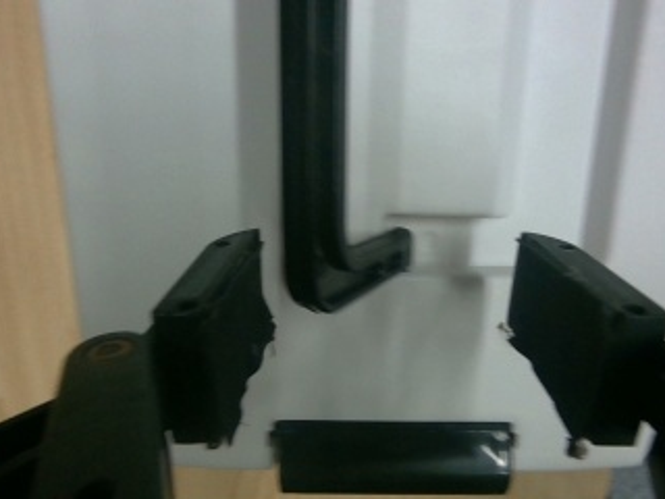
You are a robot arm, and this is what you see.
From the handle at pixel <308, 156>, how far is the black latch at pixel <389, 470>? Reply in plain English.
That's roughly 9.2 centimeters.
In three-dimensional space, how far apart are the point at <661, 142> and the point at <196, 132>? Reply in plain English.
It's about 12.4 centimeters.
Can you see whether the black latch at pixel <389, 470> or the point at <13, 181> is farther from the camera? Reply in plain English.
The point at <13, 181> is farther.
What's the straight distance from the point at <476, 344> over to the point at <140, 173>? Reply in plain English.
approx 10.4 centimeters
